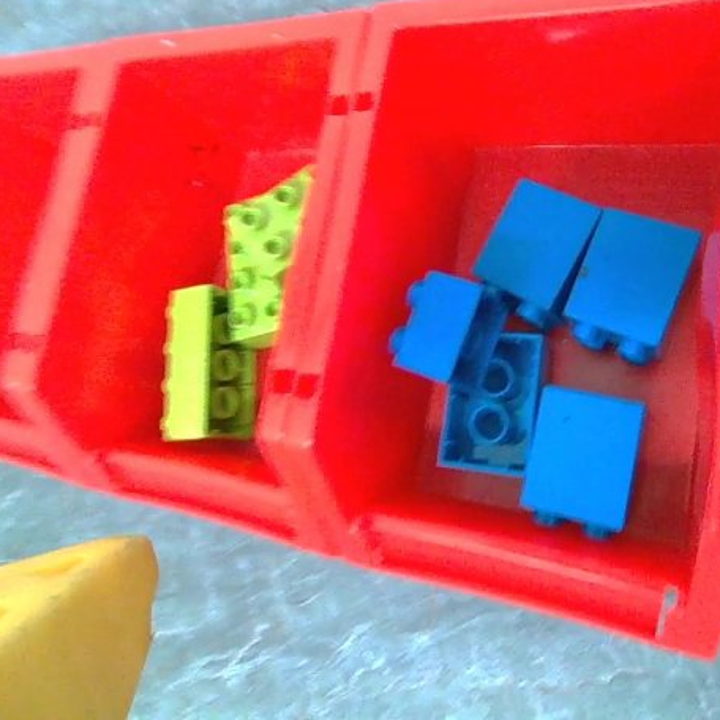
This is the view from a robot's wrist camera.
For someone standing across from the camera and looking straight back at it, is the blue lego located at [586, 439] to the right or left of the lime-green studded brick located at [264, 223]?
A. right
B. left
B. left
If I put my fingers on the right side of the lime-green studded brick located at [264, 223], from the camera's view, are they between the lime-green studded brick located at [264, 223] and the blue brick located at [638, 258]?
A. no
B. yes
B. yes
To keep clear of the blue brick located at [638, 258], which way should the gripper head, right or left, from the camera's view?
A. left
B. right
A. left
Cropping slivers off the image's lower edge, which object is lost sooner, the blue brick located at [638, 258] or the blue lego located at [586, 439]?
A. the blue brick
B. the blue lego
B. the blue lego
